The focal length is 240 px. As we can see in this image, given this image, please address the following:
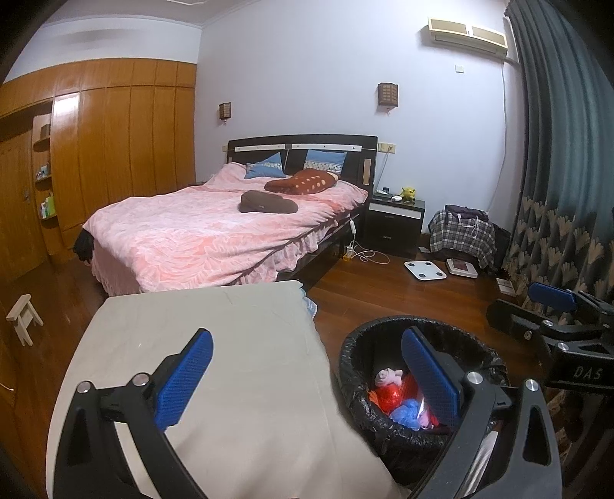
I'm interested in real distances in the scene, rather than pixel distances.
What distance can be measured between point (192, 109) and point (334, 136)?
2423mm

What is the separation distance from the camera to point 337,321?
1218mm

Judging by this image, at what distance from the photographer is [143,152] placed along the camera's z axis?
2361 mm

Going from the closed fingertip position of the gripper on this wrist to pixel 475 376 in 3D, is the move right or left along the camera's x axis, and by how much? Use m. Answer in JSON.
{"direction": "right", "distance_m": 0.064}

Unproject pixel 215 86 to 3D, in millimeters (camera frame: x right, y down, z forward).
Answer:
(-1326, -2521, 2508)

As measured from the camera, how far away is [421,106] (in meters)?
1.64

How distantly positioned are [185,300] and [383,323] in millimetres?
474

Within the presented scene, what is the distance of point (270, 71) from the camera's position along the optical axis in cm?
210.9

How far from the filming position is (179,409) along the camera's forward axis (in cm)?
7.2

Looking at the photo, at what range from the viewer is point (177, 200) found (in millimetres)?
1531

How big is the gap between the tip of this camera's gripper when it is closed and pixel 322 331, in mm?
1067

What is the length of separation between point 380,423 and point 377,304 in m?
1.16

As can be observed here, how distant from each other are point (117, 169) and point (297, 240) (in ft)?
8.95

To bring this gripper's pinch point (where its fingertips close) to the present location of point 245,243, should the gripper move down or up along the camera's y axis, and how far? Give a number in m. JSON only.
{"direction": "up", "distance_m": 0.110}

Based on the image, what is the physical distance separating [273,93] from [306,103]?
1.564ft

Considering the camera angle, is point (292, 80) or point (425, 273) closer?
point (425, 273)

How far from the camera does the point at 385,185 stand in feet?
6.89

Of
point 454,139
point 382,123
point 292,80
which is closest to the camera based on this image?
point 454,139

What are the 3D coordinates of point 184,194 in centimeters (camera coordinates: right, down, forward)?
(-104.2, -57.2, 175.1)

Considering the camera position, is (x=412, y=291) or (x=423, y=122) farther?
(x=423, y=122)

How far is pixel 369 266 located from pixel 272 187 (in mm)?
974

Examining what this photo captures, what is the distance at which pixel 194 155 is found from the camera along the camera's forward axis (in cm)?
314.8

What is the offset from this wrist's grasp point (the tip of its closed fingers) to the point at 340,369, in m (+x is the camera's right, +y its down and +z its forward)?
(0.053, 0.135, 0.212)

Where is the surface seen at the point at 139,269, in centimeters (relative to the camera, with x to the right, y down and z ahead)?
(-56.1, 2.6, 64.6)

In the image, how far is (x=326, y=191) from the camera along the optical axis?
1.82 metres

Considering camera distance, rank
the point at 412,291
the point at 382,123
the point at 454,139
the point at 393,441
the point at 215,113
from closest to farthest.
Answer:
the point at 393,441, the point at 412,291, the point at 454,139, the point at 382,123, the point at 215,113

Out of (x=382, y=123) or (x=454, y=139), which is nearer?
(x=454, y=139)
